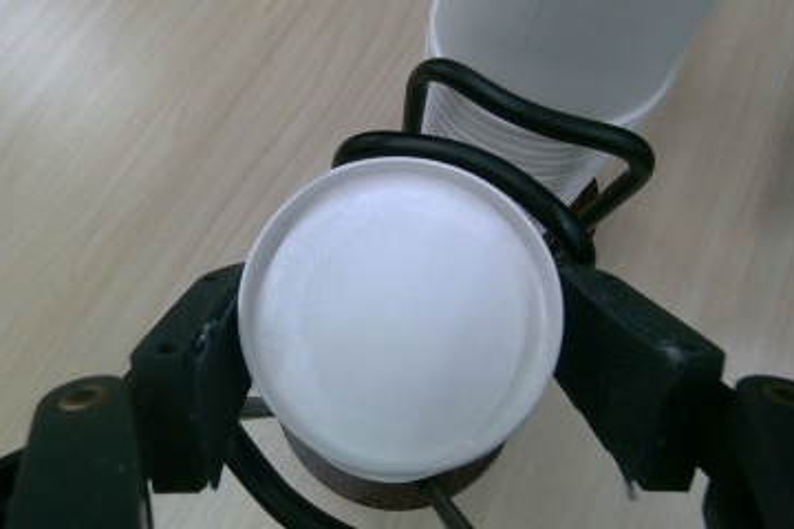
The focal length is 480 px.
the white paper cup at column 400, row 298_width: 53 mm
